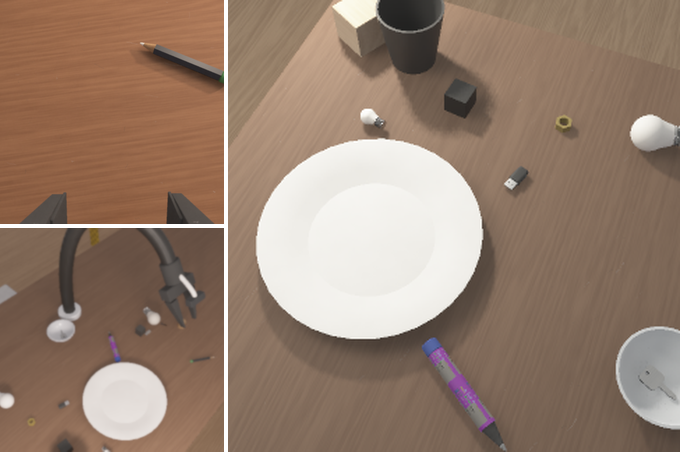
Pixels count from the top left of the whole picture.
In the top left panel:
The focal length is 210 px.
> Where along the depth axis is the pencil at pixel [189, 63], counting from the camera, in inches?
7.0 inches
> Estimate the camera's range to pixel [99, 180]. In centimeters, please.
16.4 centimeters
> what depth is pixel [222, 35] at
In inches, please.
7.6 inches
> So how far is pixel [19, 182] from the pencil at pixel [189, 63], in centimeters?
17.3 centimeters
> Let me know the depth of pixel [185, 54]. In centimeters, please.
19.2 centimeters
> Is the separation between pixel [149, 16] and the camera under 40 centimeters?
Yes
